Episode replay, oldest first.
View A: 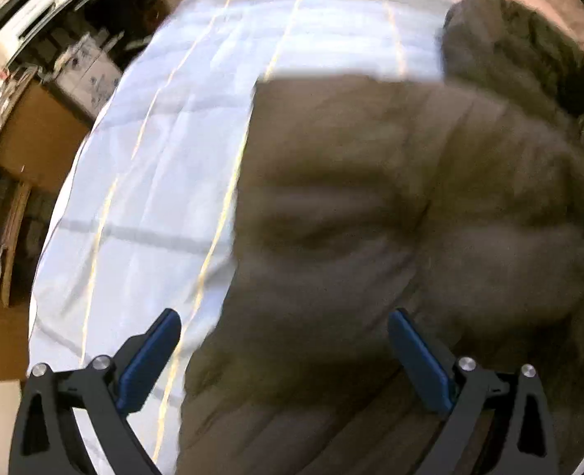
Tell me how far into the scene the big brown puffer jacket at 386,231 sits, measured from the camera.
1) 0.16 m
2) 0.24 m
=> 1)
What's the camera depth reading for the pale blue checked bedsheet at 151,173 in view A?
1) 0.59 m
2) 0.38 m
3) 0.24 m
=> 3)
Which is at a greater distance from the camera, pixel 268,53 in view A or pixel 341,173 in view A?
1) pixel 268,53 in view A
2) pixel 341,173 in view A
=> 1)
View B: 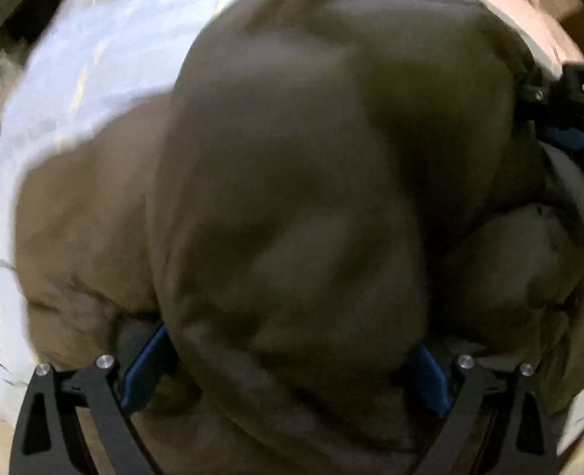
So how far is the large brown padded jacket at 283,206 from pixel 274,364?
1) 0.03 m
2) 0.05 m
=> 2)
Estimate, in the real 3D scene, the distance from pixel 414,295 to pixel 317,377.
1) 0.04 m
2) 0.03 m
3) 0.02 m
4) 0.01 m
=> 1)
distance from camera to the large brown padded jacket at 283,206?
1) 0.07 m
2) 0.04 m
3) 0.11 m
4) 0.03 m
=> 1)
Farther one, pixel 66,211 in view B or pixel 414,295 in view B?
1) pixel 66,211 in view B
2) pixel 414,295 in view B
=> 1)
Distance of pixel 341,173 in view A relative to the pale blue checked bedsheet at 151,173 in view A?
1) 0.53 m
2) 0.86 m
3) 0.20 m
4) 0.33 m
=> 3)
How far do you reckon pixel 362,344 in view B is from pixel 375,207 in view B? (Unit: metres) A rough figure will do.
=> 0.04 m.
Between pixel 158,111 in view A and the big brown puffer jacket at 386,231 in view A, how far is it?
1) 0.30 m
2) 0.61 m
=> 1)
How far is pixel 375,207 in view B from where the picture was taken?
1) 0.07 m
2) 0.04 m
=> 1)
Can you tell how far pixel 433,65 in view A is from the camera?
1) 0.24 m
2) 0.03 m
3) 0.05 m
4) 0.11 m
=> 1)
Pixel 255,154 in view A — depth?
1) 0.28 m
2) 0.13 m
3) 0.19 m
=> 3)
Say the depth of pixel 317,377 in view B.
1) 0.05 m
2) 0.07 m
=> 2)
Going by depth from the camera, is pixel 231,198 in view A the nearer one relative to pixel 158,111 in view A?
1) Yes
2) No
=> 1)
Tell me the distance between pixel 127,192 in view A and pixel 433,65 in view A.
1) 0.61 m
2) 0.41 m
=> 2)
